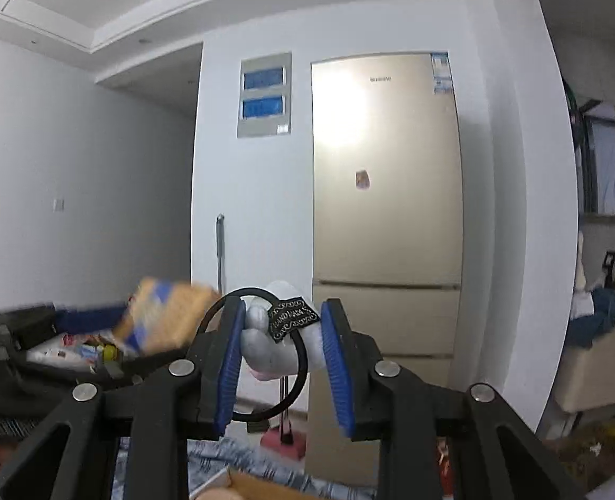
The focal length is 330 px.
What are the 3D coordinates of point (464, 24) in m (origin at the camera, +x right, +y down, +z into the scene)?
(0.928, -1.229, 1.343)

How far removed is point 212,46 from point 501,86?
179.9 cm

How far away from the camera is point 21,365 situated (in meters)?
0.09

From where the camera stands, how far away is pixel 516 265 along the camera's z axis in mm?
1094

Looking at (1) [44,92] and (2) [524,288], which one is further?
(1) [44,92]

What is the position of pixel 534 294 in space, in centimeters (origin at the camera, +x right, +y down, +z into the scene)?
(84.9, 18.1, 98.9)

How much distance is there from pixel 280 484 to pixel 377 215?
2.836ft

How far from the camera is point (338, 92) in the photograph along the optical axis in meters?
1.08

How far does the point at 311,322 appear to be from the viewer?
0.13 metres

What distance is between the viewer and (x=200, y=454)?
1.529 ft

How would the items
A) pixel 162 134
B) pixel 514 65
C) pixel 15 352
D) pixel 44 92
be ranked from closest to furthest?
pixel 15 352
pixel 514 65
pixel 44 92
pixel 162 134

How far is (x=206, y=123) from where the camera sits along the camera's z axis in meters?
1.86

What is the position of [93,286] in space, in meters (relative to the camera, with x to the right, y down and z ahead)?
(-1.939, 0.377, 2.499)

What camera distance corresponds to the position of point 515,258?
1.10m

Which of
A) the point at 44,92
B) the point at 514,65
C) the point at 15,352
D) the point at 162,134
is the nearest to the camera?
the point at 15,352

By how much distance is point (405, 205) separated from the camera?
3.437ft

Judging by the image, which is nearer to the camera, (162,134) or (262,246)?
(262,246)

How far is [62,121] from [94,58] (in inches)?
23.66

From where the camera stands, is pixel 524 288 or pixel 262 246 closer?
pixel 524 288

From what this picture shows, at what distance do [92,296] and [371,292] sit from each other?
2591 millimetres

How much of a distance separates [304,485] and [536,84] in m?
1.42

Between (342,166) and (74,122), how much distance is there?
2.46m

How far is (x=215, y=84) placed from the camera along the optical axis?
1827mm
